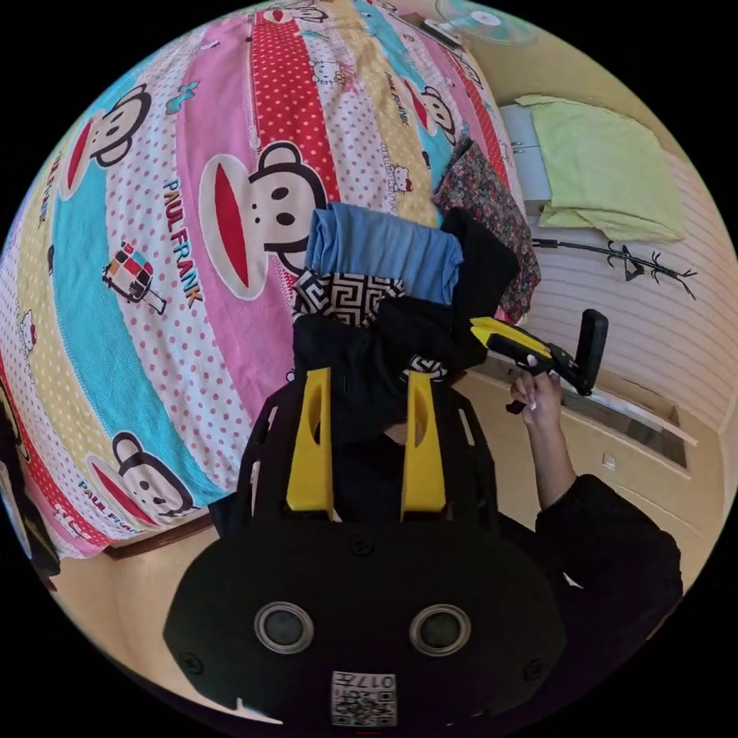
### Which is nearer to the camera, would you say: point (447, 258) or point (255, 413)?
point (255, 413)

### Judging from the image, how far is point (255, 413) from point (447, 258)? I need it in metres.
0.361

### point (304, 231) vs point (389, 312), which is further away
point (389, 312)

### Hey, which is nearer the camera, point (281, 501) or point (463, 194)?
point (281, 501)

